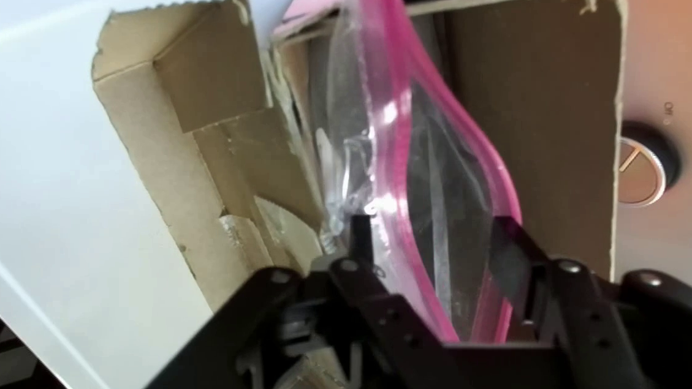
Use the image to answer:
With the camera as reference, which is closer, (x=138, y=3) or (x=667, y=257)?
(x=667, y=257)

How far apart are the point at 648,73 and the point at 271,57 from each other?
0.712 feet

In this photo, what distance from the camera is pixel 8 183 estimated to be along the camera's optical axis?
0.377 m

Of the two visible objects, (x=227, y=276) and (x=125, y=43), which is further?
(x=227, y=276)

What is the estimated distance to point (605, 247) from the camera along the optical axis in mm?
177

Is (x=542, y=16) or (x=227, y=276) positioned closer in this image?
(x=542, y=16)

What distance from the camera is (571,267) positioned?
0.124 m

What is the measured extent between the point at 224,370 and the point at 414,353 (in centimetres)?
3.6

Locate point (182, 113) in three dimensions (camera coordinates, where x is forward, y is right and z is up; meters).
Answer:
(0.203, -0.074, 0.036)

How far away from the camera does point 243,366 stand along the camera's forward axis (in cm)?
9.0

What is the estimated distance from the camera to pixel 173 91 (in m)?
0.201

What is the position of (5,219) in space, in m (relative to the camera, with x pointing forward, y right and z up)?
(0.393, -0.296, -0.021)

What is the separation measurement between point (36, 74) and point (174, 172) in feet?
0.663

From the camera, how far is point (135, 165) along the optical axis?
0.208 metres

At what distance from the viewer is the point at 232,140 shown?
186 millimetres

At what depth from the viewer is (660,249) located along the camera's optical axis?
11.39 inches

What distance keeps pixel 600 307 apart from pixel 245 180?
0.472 feet

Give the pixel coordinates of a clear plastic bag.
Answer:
(395, 151)
